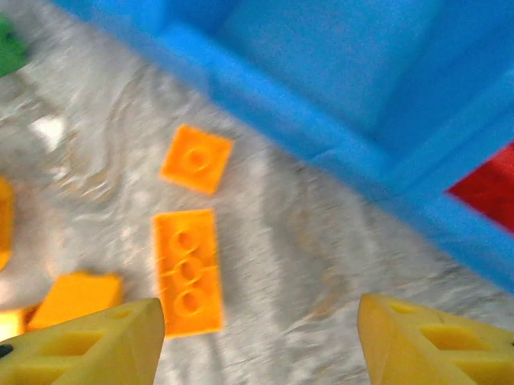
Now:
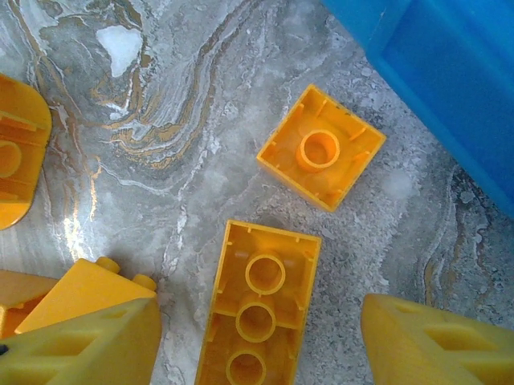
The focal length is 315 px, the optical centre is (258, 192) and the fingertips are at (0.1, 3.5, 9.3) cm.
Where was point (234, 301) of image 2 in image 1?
[170, 265]
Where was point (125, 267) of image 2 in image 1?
[93, 274]
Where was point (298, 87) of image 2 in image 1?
[177, 127]
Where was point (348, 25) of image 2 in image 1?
[195, 83]
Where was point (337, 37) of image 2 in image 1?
[194, 91]
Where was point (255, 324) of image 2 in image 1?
[187, 274]
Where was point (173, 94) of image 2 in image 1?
[97, 151]
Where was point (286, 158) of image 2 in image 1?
[179, 170]
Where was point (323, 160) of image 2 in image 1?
[201, 165]
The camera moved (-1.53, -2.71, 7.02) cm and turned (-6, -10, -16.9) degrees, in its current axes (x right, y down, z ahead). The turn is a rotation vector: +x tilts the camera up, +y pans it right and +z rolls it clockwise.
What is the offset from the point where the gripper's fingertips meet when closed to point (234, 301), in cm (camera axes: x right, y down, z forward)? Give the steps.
Match in image 1: (170, 265)
Lens distortion: small
Corrected for the turn = (170, 265) rotated by (6, 10, 16.9) degrees = (216, 210)
Shift in y = 210 − 301 = -91 px
Pixels from centre = 210 − 192 = 18 px
Depth = (focal length × move down − pixels from centre × move ahead) ÷ shift = (315 × (-2.71) − 18 × 7.02) ÷ (-91) = (-853.65 − 126.36) ÷ (-91) = -980.01 ÷ (-91) = 10.8 cm
Right of the camera = (x − centre x) × depth ÷ focal length = (234 − 258) × 10.8 ÷ 315 = -0.8 cm
Down from the camera = (y − centre y) × depth ÷ focal length = (301 − 192) × 10.8 ÷ 315 = 3.7 cm
From the fingertips = (right, down, depth) − fingertips = (-0.8, 3.7, 10.8) − (0.1, 3.5, 9.3) = (-0.9, 0.2, 1.5) cm
Between the fingers? maybe
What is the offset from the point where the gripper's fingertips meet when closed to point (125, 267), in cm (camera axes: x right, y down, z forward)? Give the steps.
Match in image 1: (93, 274)
Lens distortion: small
Corrected for the turn = (93, 274) rotated by (6, 10, 16.9) degrees = (149, 196)
Shift in y = 196 − 267 = -71 px
Pixels from centre = 196 − 192 = 4 px
Depth = (focal length × move down − pixels from centre × move ahead) ÷ shift = (315 × (-2.71) − 4 × 7.02) ÷ (-71) = (-853.65 − 28.08) ÷ (-71) = -881.73 ÷ (-71) = 12.4 cm
Right of the camera = (x − centre x) × depth ÷ focal length = (125 − 258) × 12.4 ÷ 315 = -5.2 cm
Down from the camera = (y − centre y) × depth ÷ focal length = (267 − 192) × 12.4 ÷ 315 = 3.0 cm
From the fingertips = (right, down, depth) − fingertips = (-5.2, 3.0, 12.4) − (0.1, 3.5, 9.3) = (-5.3, -0.5, 3.1) cm
Between the fingers? no
